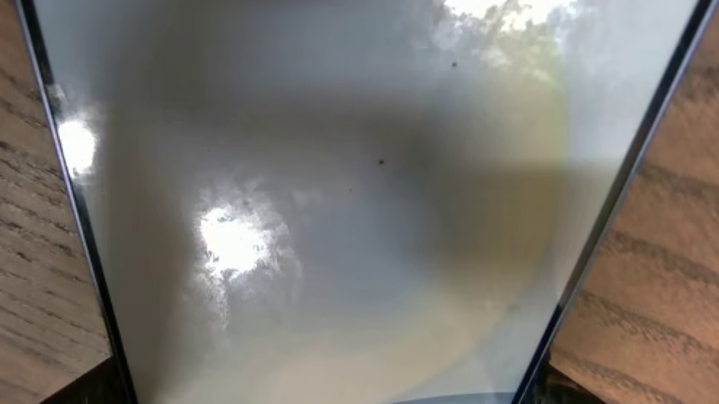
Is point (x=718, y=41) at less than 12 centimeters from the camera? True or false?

true

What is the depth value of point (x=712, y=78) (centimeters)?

Estimated at 6.9 centimeters.

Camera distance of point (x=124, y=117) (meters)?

Approximately 0.066 meters.

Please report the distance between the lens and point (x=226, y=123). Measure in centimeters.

Close to 6.8 centimeters.

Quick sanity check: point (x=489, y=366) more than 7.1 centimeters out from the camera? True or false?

true

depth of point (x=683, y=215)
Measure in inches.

Its depth is about 3.2 inches.

